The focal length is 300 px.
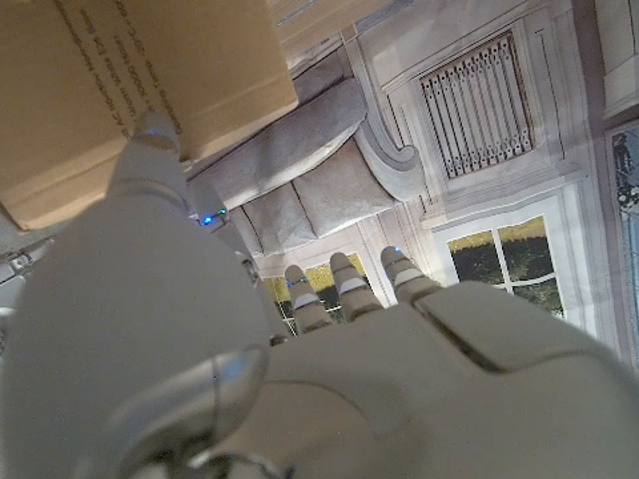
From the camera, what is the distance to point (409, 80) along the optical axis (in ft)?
1.916

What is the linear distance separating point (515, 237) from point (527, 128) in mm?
194

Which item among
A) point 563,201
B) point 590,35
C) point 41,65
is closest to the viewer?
point 41,65

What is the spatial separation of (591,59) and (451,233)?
1.042 ft

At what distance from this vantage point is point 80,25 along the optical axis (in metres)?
0.118

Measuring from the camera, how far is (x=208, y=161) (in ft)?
2.480

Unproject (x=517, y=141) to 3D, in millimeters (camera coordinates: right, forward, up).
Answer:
(346, 595, 160)

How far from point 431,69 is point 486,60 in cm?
8.2

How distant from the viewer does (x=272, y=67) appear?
0.499 ft

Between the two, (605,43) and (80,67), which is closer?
(80,67)

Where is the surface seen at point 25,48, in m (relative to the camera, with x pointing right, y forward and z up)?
(-0.125, 0.112, 0.075)

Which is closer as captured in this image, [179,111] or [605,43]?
[179,111]

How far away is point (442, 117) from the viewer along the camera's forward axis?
60.0 centimetres

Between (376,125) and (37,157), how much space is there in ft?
1.908

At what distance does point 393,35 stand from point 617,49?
32.5 cm

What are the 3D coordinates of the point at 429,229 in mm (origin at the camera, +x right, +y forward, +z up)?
(232, 687, 19)

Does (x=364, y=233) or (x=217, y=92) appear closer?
(x=217, y=92)

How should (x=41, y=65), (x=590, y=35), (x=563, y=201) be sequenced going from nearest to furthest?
(x=41, y=65)
(x=590, y=35)
(x=563, y=201)

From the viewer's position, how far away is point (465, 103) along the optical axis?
1.918 feet

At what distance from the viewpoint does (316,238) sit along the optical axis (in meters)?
0.742

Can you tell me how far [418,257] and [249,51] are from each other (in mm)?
639

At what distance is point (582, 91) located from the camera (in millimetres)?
554

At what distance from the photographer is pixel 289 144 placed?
66.3 cm
